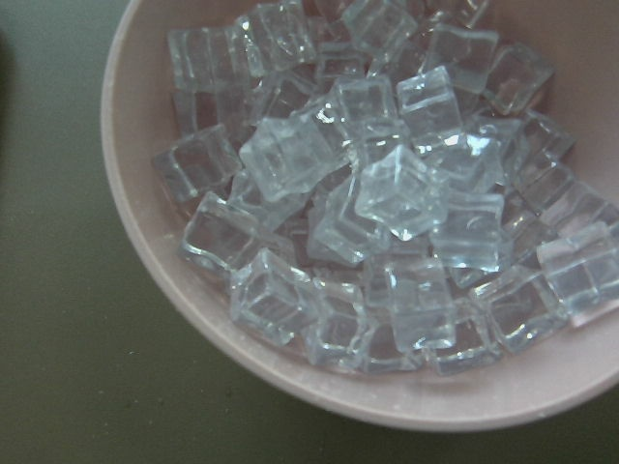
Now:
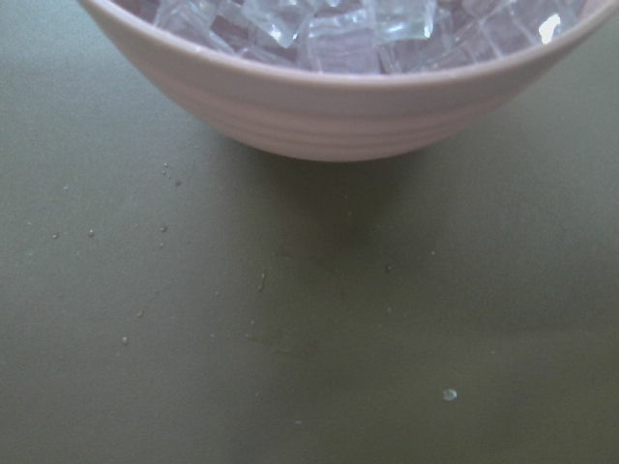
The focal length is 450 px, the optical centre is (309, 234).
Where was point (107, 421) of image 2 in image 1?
out of view
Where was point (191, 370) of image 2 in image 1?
out of view
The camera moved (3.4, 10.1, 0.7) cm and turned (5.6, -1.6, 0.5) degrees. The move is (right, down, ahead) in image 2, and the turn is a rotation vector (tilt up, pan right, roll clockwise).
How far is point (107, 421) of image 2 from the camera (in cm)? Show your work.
In image 1: out of view, so can't triangulate
Depth by eye: about 16.3 cm
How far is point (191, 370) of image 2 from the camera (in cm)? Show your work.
In image 1: out of view, so can't triangulate
Depth by eye: about 16.9 cm
